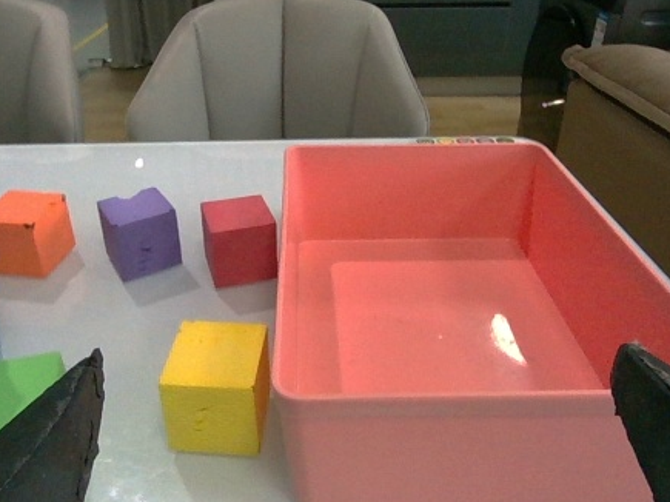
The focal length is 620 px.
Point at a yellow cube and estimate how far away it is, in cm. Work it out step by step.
Pixel: (214, 374)
Opposite edges: (210, 451), (217, 322)
Apparent size = sqrt((217 - 210)^2 + (451 - 322)^2) = 129 px
True size ≈ 8.4 cm
Distance from the camera = focal length * true size / apparent size = 620 * 8.4 / 129 = 40.4 cm
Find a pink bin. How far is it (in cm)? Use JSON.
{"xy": [461, 293], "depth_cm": 54.7}
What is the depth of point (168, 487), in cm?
38.8
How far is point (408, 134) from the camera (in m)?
0.949
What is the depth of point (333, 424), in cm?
31.5
